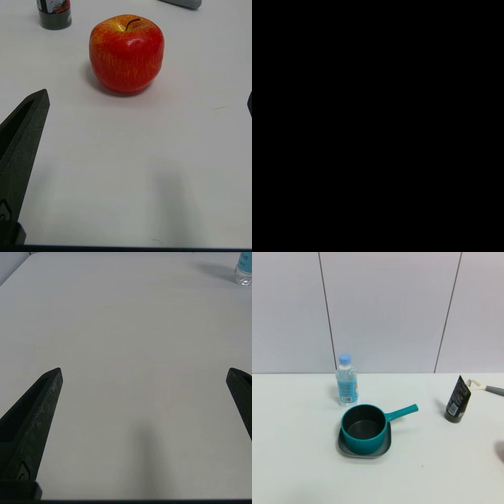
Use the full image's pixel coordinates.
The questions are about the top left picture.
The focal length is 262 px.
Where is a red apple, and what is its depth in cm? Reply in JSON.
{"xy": [126, 52], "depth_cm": 24.0}
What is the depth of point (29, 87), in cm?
29.0
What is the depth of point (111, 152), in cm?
22.7
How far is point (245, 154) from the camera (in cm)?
23.0
